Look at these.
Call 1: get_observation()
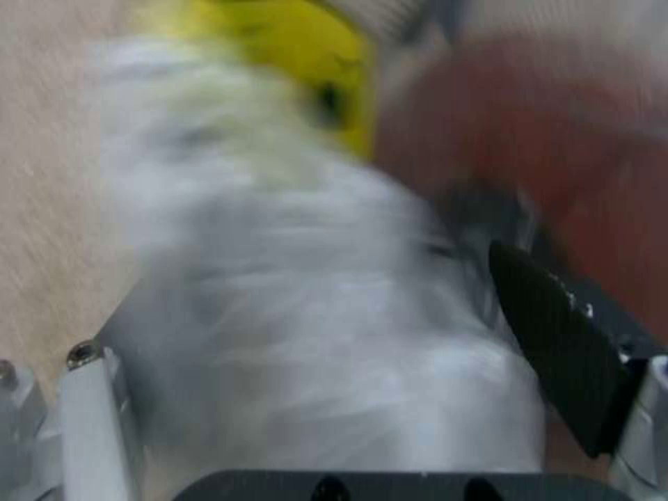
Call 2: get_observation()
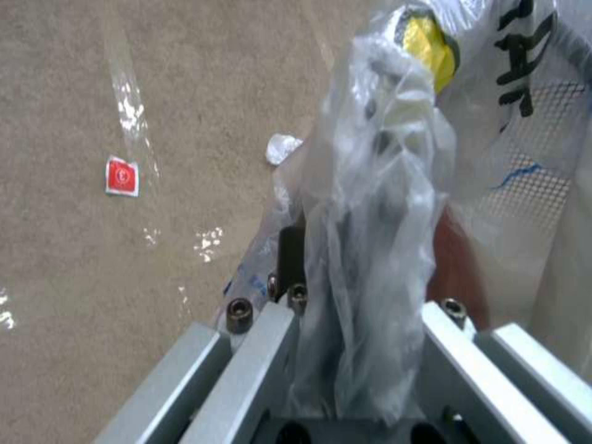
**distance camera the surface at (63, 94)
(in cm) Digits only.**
50

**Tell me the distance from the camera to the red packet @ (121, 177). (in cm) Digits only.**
49

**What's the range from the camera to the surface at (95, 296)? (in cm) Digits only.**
42

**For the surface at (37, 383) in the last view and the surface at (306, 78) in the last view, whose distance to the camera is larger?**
surface at (306, 78) in the last view

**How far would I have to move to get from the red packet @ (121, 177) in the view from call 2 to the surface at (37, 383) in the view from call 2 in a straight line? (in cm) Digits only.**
24

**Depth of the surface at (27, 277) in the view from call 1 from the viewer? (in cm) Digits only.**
32

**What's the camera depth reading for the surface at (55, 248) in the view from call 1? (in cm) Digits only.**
32

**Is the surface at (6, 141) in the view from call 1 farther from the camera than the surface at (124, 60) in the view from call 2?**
no

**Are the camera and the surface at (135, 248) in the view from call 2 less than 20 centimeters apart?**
no

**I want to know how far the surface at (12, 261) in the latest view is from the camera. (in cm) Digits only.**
40

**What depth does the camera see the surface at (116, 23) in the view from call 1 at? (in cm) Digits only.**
37

